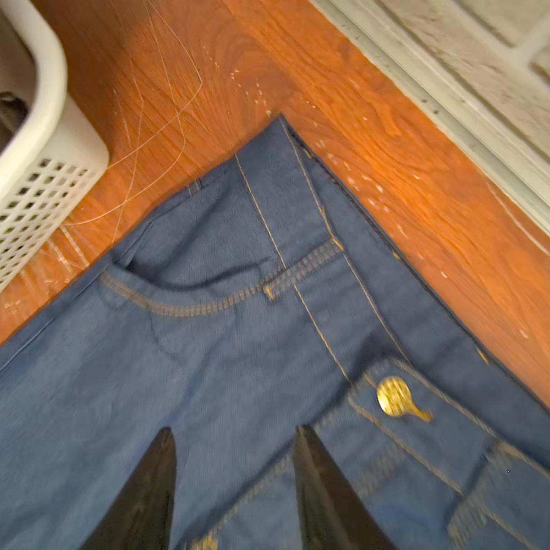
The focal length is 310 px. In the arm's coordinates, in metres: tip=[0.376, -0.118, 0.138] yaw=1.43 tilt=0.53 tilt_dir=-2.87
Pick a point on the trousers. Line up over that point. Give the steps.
Trousers: pixel (254, 319)
Going straight down, the gripper lands at: (274, 347)
Error right in the picture ≈ -0.015 m
Error up in the picture ≈ 0.018 m
Picture right, in the arm's axes = (cos(yaw), sin(yaw)) = (cos(1.43), sin(1.43)) = (0.140, 0.990)
Picture up, in the arm's axes = (-sin(yaw), cos(yaw)) = (-0.990, 0.140)
Move = error right × picture right + error up × picture up = -0.015 × (0.140, 0.990) + 0.018 × (-0.990, 0.140) = (-0.020, -0.012) m
Goal = tip + move = (0.376, -0.118) + (-0.020, -0.012) = (0.356, -0.130) m
Distance to move = √((-0.020)² + (-0.012)²) = 0.023 m
Lined up already (within 0.02 m)? 0.023 ≥ 0.02, so no
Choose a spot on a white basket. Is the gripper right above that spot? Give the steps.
White basket: pixel (49, 167)
Going straight down, the gripper lands at: (274, 347)
Error right in the picture ≈ -0.126 m
Error up in the picture ≈ 0.108 m
Picture right, in the arm's axes = (cos(yaw), sin(yaw)) = (cos(1.43), sin(1.43)) = (0.140, 0.990)
Picture up, in the arm's axes = (-sin(yaw), cos(yaw)) = (-0.990, 0.140)
Move = error right × picture right + error up × picture up = -0.126 × (0.140, 0.990) + 0.108 × (-0.990, 0.140) = (-0.125, -0.110) m
Goal = tip + move = (0.376, -0.118) + (-0.125, -0.110) = (0.251, -0.228) m
Distance to move = √((-0.125)² + (-0.110)²) = 0.167 m
Lined up (within 0.02 m)? 0.167 ≥ 0.02, so no
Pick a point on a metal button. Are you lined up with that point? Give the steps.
Metal button: pixel (395, 394)
Going straight down, the gripper lands at: (274, 347)
Error right in the picture ≈ 0.078 m
Error up in the picture ≈ -0.024 m
Picture right, in the arm's axes = (cos(yaw), sin(yaw)) = (cos(1.43), sin(1.43)) = (0.140, 0.990)
Picture up, in the arm's axes = (-sin(yaw), cos(yaw)) = (-0.990, 0.140)
Move = error right × picture right + error up × picture up = 0.078 × (0.140, 0.990) + (-0.024) × (-0.990, 0.140) = (0.035, 0.074) m
Goal = tip + move = (0.376, -0.118) + (0.035, 0.074) = (0.411, -0.044) m
Distance to move = √(0.035² + 0.074²) = 0.082 m
Lined up (within 0.02 m)? 0.082 ≥ 0.02, so no
